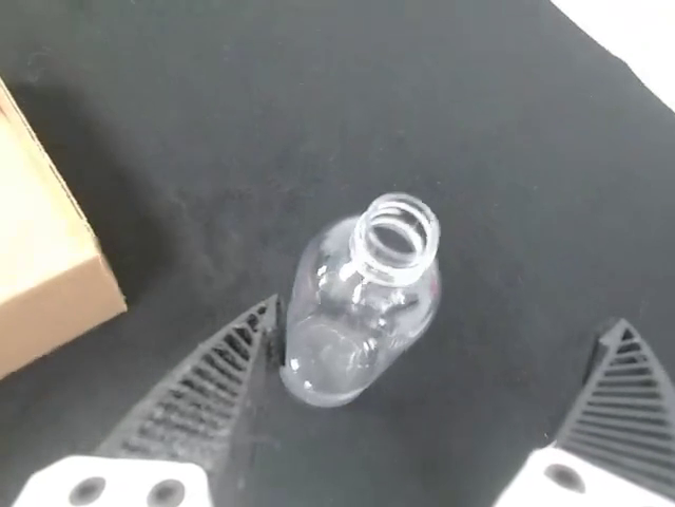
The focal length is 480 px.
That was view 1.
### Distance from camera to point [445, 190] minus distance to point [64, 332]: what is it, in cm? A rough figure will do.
Depth difference is 7 centimetres.

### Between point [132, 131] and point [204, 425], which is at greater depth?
Point [132, 131], I'd say.

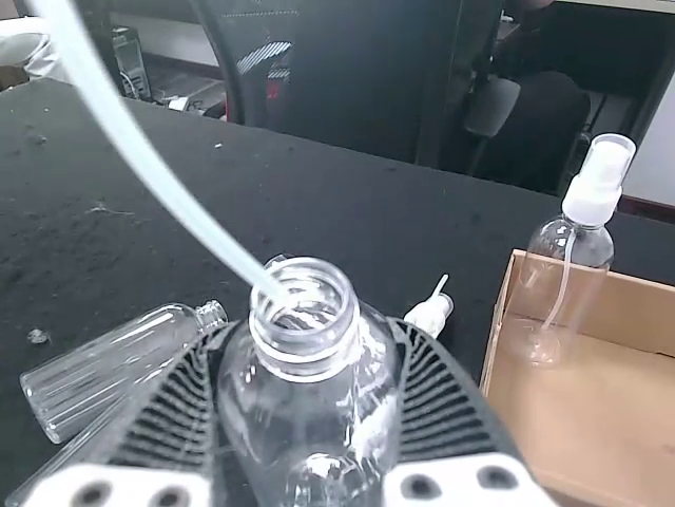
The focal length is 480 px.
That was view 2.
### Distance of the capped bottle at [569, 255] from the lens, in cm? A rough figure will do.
It's 25 centimetres away.

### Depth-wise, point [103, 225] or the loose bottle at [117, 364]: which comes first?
The nearer one is the loose bottle at [117, 364].

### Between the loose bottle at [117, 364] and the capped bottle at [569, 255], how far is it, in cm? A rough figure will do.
25 centimetres or so.

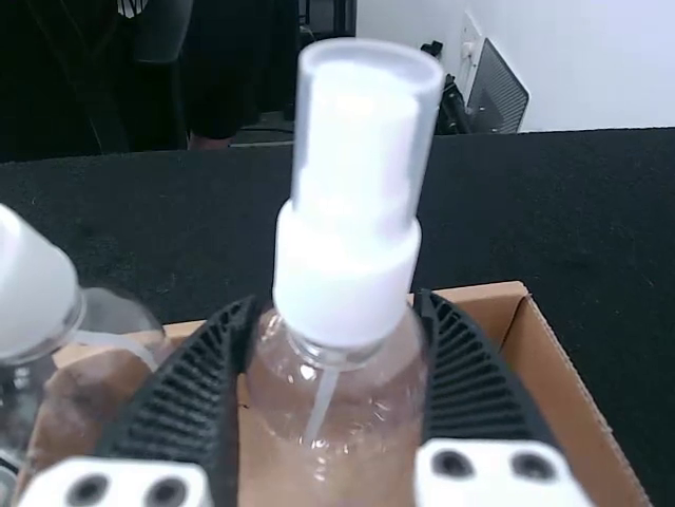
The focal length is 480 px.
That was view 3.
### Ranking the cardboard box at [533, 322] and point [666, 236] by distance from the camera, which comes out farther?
Point [666, 236].

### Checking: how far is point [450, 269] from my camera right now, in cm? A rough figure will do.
It's about 25 centimetres away.

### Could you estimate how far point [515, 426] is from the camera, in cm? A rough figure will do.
The camera is 9 centimetres from point [515, 426].

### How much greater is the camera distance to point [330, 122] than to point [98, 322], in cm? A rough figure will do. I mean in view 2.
Just about 50 centimetres.

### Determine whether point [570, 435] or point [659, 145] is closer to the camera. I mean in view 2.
Should be point [570, 435].

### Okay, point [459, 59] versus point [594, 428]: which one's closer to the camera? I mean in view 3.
Going with point [594, 428].

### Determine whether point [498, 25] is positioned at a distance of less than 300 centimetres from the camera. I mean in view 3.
yes

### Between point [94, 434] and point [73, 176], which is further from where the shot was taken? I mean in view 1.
Point [73, 176] is deeper.

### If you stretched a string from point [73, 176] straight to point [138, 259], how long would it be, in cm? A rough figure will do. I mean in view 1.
It comes to 5 centimetres.

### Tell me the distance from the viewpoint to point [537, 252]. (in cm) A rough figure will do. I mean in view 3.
Looks like 26 centimetres.

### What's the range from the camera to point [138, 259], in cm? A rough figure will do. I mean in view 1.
21 centimetres from the camera.

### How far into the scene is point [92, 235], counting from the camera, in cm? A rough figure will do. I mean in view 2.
It's about 37 centimetres away.

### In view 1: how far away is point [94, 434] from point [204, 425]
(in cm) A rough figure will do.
Best guess: 11 centimetres.

